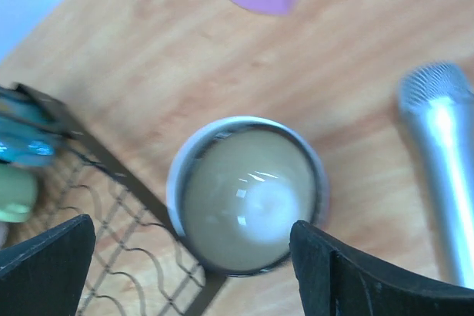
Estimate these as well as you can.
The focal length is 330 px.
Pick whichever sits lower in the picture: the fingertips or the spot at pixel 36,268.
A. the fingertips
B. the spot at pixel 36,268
B. the spot at pixel 36,268
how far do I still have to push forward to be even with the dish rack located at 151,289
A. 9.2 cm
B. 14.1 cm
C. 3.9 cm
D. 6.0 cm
D. 6.0 cm
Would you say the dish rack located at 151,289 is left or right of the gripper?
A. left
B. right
A. left
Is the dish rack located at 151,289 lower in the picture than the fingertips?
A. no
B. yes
B. yes
